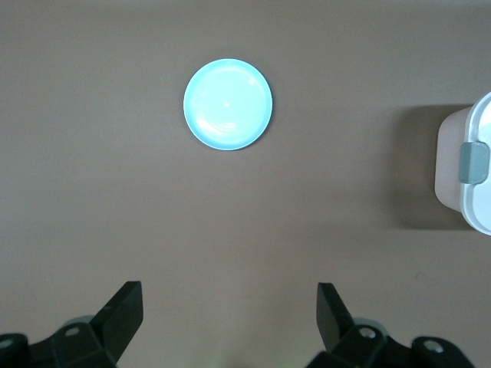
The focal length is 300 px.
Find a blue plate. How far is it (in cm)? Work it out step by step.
Location: (227, 96)
Opposite edges: (227, 59), (227, 149)
Size in pixels = 149 - 59 = 90 px
Actual size ~ 18.5 cm
Distance = focal length * actual size / size in pixels = 300 * 18.5 / 90 = 61.7 cm
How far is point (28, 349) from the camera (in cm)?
10.1
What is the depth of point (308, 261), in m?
0.659
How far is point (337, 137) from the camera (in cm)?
62.4
